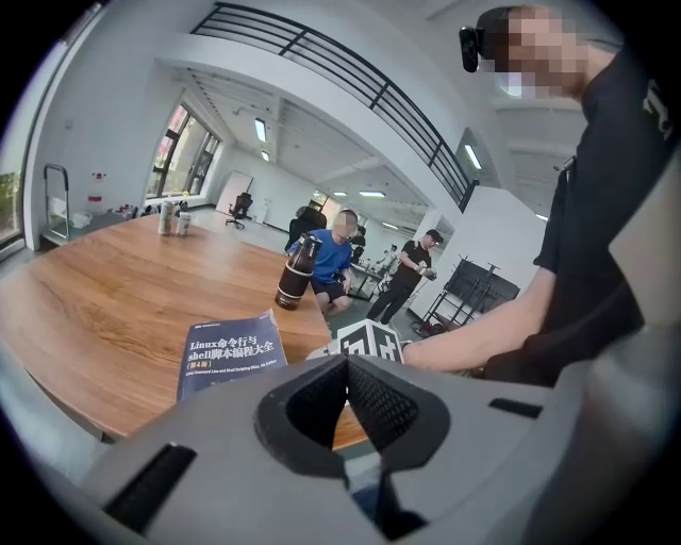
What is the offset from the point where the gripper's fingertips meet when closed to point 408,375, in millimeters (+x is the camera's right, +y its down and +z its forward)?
(23, -4, -43)

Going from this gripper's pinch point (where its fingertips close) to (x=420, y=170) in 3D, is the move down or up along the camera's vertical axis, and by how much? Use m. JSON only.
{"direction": "up", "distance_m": 1.842}

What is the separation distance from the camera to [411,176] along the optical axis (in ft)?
7.684

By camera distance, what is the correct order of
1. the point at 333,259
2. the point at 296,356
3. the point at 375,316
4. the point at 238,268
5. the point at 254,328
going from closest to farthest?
the point at 254,328 < the point at 296,356 < the point at 238,268 < the point at 333,259 < the point at 375,316

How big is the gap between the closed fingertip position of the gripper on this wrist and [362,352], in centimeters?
7.5

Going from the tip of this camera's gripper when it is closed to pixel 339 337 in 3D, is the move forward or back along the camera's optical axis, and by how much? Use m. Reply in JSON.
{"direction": "forward", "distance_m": 0.107}

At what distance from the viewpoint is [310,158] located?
155.02 inches

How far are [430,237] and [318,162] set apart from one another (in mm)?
3857

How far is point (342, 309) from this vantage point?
1.574m

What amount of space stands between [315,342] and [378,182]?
14.042 ft

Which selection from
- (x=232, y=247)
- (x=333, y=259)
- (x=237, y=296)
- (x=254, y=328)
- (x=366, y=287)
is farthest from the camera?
(x=366, y=287)

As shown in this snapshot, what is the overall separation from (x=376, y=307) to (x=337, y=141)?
317.4cm

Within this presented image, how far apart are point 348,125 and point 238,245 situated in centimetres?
211.8

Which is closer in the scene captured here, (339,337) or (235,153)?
(339,337)

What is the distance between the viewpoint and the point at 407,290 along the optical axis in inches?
85.36

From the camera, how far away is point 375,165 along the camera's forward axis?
2.744m

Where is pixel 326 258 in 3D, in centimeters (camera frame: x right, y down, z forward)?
(-15.5, -13.9, 140.2)

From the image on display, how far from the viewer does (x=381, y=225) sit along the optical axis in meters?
5.491

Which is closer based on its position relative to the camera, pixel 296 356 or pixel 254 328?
pixel 254 328

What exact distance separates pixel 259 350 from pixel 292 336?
177 mm

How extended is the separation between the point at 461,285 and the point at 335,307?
97.50 inches

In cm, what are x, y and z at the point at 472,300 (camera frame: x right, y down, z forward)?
(222.2, 46.4, 230.8)

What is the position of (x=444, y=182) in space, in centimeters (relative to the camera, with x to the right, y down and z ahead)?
(218.7, -199.2, 288.5)

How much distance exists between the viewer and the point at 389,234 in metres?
5.412

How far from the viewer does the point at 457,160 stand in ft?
8.641

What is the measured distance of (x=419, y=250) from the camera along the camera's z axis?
2.088 metres

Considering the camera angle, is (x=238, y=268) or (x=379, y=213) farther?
(x=379, y=213)
